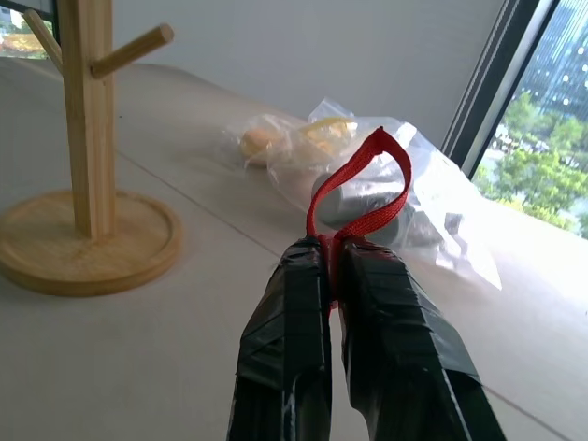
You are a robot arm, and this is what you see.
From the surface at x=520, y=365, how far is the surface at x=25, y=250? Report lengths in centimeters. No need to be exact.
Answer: ~33 centimeters
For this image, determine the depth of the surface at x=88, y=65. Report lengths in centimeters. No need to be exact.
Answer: ~20 centimeters
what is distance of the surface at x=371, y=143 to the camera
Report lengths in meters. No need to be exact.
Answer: ~0.11 meters
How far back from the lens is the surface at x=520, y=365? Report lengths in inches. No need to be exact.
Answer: ~10 inches
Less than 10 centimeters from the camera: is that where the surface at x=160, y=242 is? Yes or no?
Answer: no
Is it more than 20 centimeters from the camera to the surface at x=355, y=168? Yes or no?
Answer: no
